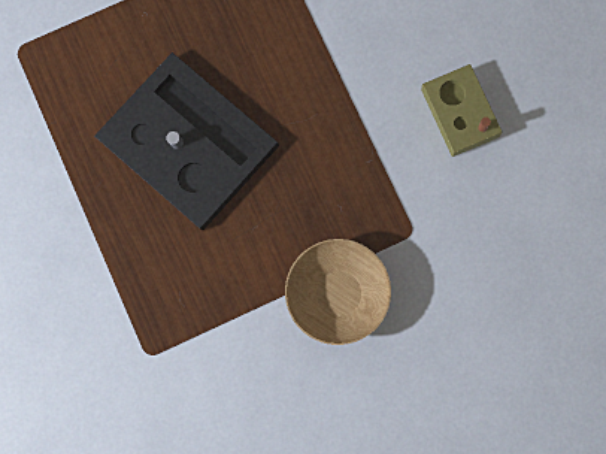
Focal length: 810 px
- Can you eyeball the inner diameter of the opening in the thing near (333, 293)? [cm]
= 9.2
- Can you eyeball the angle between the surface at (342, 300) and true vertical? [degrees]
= 90
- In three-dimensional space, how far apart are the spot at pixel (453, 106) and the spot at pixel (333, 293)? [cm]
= 20.6
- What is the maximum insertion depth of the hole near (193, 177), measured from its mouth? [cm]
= 0.5
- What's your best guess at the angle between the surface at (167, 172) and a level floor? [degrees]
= 0
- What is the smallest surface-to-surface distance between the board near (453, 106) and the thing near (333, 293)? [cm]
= 12.1
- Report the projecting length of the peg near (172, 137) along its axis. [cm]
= 1.7
